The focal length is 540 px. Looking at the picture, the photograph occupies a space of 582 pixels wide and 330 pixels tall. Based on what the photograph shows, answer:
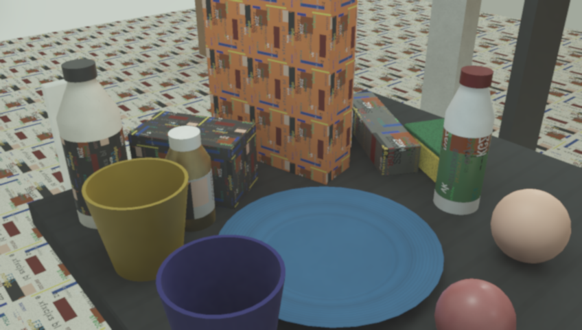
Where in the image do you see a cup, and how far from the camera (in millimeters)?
(140, 227), 442 millimeters

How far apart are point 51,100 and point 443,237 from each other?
1.617 m

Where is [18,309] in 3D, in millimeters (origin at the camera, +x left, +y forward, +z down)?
(854, 1698, 452)

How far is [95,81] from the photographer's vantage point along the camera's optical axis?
0.508 metres

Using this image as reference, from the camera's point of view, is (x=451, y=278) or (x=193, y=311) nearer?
(x=193, y=311)

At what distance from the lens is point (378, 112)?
72.1 cm

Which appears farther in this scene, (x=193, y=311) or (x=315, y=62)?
(x=315, y=62)

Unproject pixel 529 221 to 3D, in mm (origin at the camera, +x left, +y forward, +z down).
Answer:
(-204, 464, 48)

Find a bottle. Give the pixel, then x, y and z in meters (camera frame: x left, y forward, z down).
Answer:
(198,175), at (0.089, 0.520, 0.010)

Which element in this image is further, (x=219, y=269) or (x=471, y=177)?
(x=471, y=177)

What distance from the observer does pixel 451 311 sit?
383 mm

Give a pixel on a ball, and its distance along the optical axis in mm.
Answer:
(530, 225), 463 mm

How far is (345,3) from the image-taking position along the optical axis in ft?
1.806

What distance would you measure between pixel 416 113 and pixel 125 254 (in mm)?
501

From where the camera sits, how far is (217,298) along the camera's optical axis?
402 millimetres

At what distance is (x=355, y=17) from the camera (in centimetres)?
57.4

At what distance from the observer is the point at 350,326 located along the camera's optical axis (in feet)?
1.350

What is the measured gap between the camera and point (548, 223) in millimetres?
461

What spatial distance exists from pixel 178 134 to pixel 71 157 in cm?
10.5

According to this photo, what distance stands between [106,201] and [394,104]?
19.45 inches
